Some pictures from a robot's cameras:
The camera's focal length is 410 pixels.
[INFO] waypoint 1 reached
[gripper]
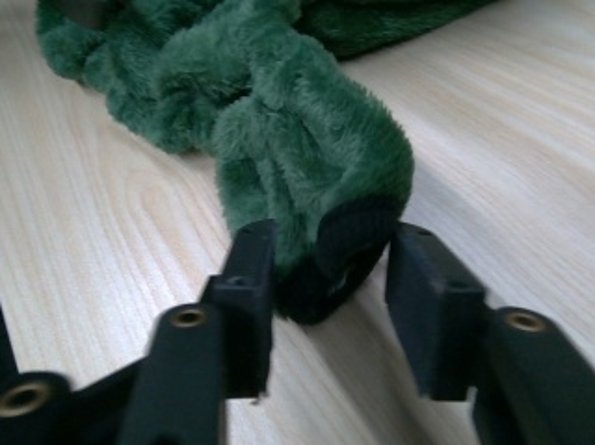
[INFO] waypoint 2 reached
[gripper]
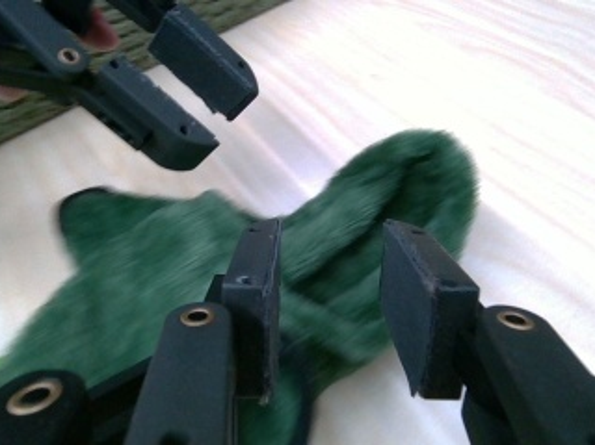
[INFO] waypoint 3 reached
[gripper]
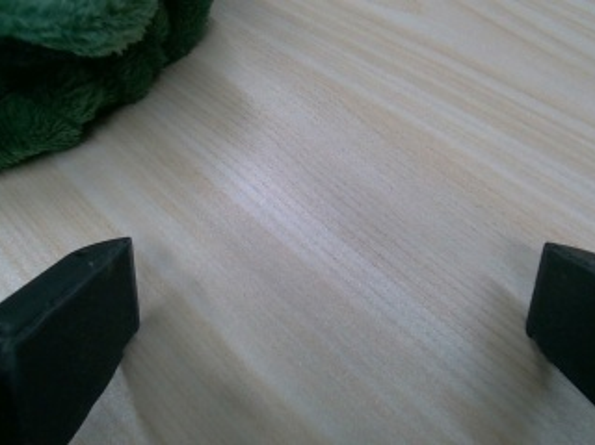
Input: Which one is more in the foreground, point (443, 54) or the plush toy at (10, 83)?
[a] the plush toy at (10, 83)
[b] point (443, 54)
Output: a
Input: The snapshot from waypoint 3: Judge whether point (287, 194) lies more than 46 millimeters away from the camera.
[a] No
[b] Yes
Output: b
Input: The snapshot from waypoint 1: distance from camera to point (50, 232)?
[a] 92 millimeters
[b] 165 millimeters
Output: b
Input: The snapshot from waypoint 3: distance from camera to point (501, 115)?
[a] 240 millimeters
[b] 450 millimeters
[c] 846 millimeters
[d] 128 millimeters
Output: d
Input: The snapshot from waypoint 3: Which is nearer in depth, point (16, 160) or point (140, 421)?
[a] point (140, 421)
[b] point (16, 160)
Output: a
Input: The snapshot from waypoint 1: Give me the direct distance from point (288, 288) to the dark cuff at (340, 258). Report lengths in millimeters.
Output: 15 millimeters
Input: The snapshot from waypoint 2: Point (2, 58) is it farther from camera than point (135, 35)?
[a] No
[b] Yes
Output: a
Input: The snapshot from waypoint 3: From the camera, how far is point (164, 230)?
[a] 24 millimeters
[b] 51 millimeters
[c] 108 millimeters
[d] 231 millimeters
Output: c
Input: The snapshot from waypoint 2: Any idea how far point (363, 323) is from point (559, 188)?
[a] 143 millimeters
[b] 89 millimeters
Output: a
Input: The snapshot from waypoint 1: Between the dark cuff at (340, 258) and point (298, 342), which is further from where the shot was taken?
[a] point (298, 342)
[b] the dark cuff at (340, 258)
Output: a
